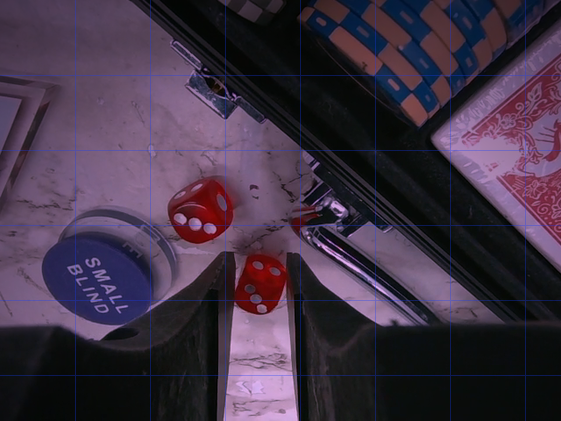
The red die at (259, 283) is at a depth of 0.15 meters.
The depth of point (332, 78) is 0.09 meters.
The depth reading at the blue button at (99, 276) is 0.16 meters.
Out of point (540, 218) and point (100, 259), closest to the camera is point (540, 218).
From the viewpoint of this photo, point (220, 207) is 0.13 meters away.
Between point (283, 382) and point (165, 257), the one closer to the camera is point (165, 257).
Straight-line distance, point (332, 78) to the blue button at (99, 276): 0.13 meters.
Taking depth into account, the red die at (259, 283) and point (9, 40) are 0.12 meters apart.
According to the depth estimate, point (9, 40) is 0.12 meters from the camera.
